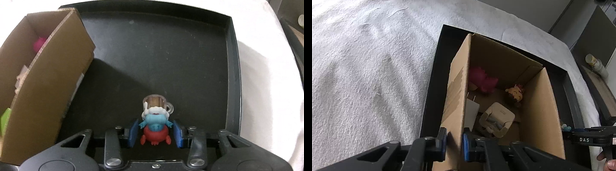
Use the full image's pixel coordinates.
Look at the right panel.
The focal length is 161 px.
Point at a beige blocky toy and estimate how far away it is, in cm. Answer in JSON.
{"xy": [497, 119], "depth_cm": 21.8}
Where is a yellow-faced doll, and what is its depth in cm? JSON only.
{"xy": [514, 94], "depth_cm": 28.4}
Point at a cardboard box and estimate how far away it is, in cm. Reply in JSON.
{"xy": [457, 104], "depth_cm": 16.8}
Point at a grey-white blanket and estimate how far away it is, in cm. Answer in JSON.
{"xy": [360, 61], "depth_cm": 27.7}
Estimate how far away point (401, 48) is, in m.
0.325
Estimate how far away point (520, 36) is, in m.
0.552
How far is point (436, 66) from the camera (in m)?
0.318
